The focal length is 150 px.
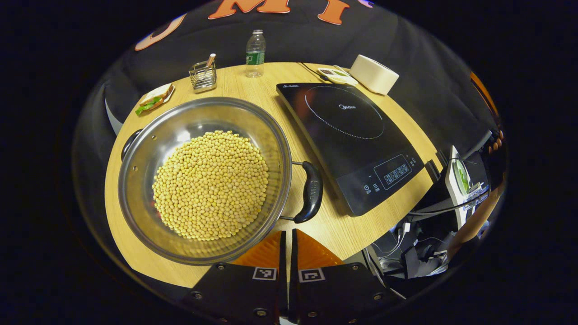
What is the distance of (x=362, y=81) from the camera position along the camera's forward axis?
1.483 ft

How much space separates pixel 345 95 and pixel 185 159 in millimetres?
375

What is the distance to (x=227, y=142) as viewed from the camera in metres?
0.21

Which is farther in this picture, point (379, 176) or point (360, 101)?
point (360, 101)

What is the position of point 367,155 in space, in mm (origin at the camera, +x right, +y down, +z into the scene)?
(129, -16, 210)

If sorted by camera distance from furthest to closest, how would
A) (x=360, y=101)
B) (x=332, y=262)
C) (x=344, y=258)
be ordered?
(x=360, y=101) > (x=344, y=258) > (x=332, y=262)

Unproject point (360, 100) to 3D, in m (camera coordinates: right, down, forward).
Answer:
(0.181, -0.182, 0.296)

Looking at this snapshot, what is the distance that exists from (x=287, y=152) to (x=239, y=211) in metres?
0.10

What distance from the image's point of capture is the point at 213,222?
0.15 metres

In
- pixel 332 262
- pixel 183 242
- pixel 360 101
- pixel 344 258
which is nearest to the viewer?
pixel 332 262

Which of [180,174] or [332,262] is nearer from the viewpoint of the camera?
[332,262]

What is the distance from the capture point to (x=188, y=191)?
0.16m

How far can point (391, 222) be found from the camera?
0.20 m

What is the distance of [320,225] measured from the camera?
19.0 centimetres

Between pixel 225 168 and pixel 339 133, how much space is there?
19.3cm

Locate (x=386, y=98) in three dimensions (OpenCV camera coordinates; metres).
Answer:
(0.431, -0.326, 0.458)

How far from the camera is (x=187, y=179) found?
0.564 ft

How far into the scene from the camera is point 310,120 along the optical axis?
0.772 feet

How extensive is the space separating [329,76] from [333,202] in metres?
0.51

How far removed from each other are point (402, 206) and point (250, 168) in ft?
1.00

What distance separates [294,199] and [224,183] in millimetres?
106

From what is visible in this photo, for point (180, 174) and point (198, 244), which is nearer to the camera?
point (198, 244)

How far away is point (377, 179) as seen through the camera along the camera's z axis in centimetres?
18.8
